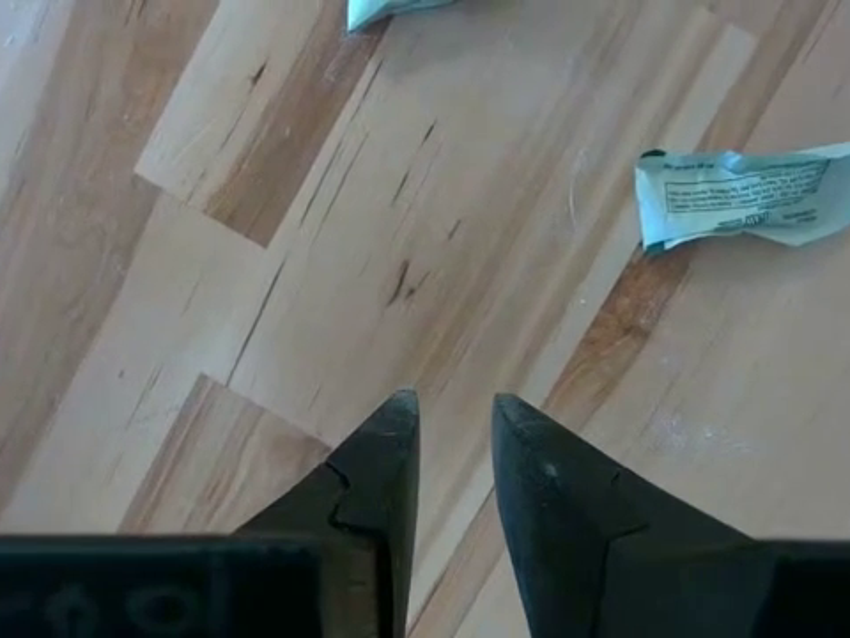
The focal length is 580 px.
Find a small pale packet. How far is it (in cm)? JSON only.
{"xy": [788, 197], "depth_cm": 14.5}
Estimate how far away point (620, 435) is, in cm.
16.0
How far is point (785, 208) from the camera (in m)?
0.15
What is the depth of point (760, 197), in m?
0.14
